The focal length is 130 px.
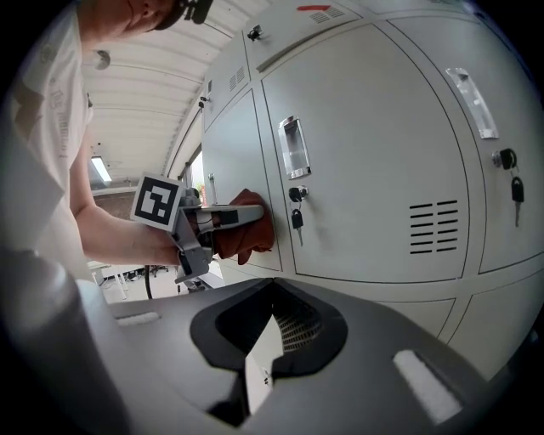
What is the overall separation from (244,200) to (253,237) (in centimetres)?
7.2

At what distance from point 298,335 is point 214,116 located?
53.6 centimetres

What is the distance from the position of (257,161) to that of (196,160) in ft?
10.18

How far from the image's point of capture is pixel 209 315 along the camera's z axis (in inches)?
1.99

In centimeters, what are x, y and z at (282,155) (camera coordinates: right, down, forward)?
(1.6, -10.5, 20.4)

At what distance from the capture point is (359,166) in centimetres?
13.6

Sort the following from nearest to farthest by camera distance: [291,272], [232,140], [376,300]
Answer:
[376,300] < [291,272] < [232,140]

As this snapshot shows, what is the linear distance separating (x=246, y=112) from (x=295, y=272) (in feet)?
1.17

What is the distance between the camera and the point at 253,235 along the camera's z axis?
0.22 m

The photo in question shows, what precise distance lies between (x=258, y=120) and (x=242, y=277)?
389 millimetres

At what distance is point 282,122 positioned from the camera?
0.19 meters

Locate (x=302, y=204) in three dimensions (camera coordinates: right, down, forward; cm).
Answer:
(4.5, -1.9, 19.5)

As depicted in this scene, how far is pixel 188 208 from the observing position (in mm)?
154

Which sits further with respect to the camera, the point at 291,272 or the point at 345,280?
the point at 291,272

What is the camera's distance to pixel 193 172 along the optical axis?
2.72 m

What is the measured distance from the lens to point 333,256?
173 mm

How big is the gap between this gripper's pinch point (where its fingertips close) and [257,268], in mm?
195

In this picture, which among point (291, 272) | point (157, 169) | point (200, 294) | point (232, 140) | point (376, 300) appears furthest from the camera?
point (157, 169)

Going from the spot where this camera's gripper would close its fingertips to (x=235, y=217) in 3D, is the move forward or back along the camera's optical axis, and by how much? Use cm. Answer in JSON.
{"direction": "forward", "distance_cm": 8.9}

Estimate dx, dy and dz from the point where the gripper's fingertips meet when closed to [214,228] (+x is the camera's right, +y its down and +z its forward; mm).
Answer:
(-80, -36, 74)

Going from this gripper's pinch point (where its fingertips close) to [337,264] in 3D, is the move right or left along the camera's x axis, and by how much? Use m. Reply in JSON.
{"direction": "right", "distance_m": 0.100}

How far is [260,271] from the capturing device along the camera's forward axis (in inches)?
11.09

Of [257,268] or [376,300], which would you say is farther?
[257,268]

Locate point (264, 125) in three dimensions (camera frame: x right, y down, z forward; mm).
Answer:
(-16, -178, 219)

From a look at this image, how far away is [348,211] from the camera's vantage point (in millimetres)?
154

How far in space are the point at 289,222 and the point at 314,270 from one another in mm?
90

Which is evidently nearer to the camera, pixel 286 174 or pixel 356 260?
pixel 356 260
